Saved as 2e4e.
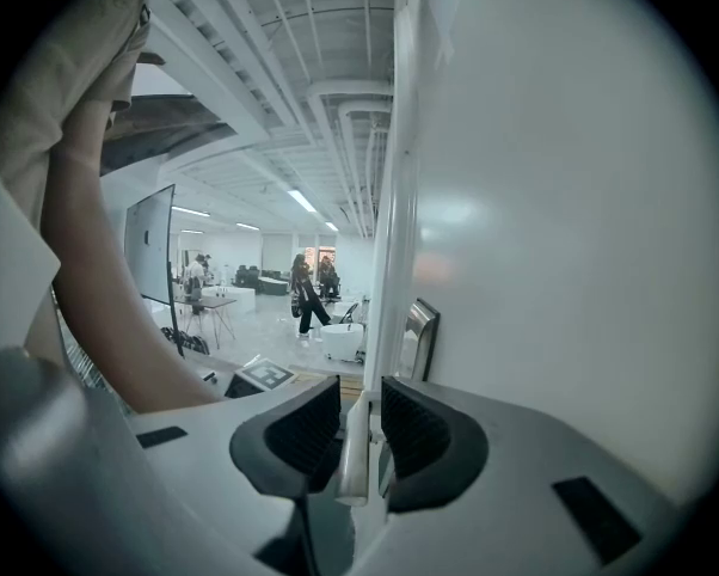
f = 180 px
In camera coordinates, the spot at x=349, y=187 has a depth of 2.36 m.
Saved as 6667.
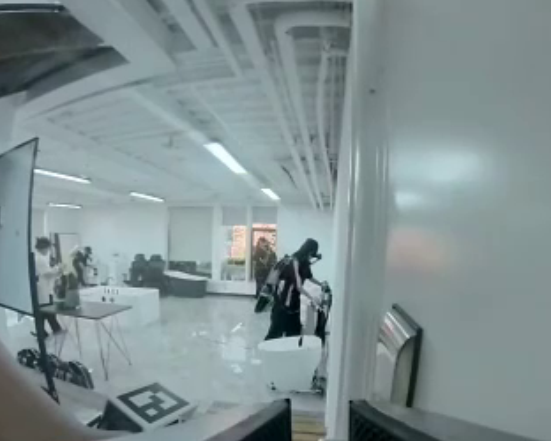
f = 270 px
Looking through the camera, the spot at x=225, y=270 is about 4.33 m away.
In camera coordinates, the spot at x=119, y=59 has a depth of 1.64 m.
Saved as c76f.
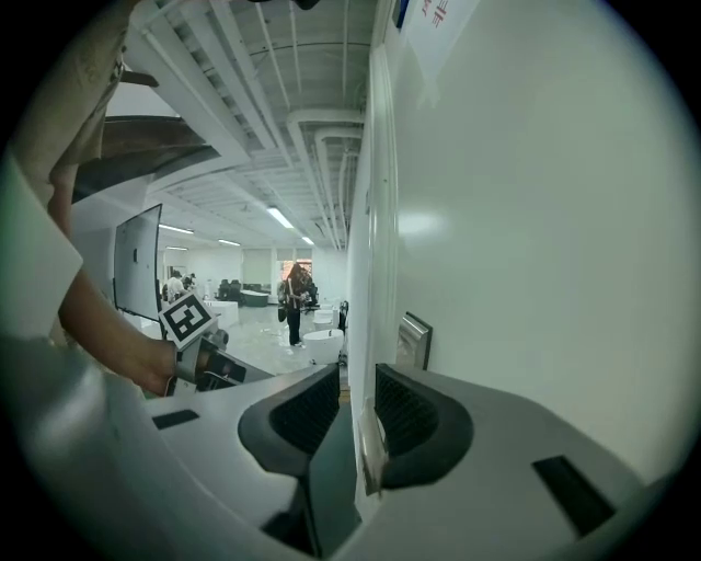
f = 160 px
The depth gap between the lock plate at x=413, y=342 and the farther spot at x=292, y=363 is 2.36 m.
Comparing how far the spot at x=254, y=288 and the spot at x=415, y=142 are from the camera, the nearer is the spot at x=415, y=142.
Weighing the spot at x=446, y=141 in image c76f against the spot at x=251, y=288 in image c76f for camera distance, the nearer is the spot at x=446, y=141 in image c76f.
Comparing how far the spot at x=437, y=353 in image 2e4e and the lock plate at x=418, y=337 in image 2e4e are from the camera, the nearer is the spot at x=437, y=353 in image 2e4e.
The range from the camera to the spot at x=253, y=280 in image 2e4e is 4.09 m.
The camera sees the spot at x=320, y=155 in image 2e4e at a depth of 2.00 m.
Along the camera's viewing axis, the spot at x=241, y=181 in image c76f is 1.87 m out.
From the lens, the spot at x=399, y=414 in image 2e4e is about 0.08 m away.
